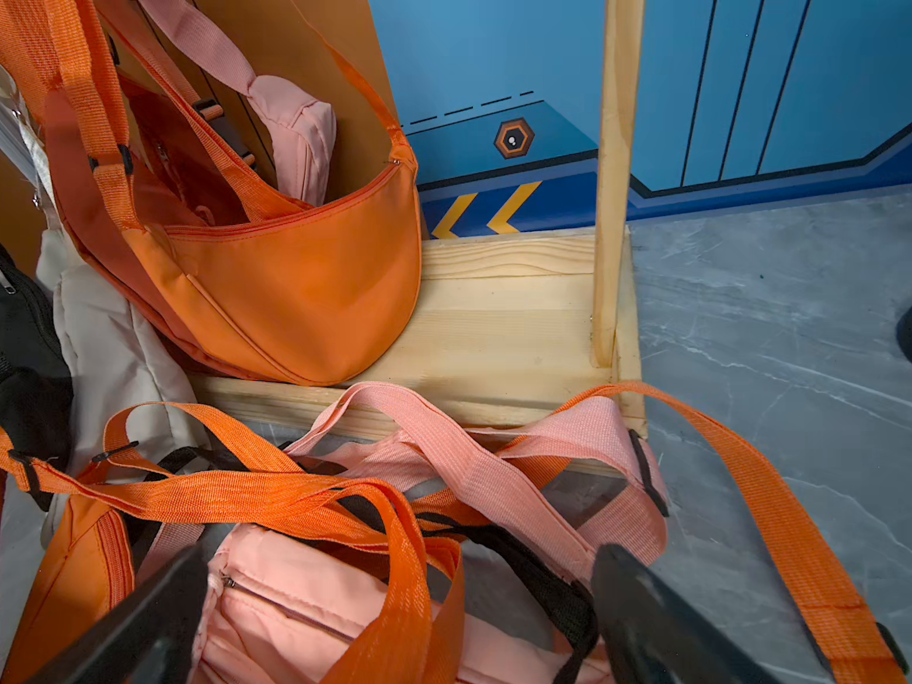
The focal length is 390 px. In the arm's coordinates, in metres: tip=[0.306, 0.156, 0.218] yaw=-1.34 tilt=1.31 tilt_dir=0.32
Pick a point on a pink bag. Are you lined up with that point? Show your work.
Pink bag: at (297, 118)
Spot straight below the gripper: (487, 677)
Error right in the image ≈ -0.113 m
Error up in the image ≈ 0.415 m
Image right, in the arm's axes = (cos(yaw), sin(yaw)) = (cos(-1.34), sin(-1.34)) = (0.229, -0.973)
Image up, in the arm's axes = (-sin(yaw), cos(yaw)) = (0.973, 0.229)
Move = error right × image right + error up × image up = -0.113 × (0.229, -0.973) + 0.415 × (0.973, 0.229) = (0.378, 0.205) m
Goal = tip + move = (0.306, 0.156) + (0.378, 0.205) = (0.684, 0.361) m
Length of the move = √(0.378² + 0.205²) = 0.430 m
Lined up (within 0.02 m)? 0.430 ≥ 0.02, so no
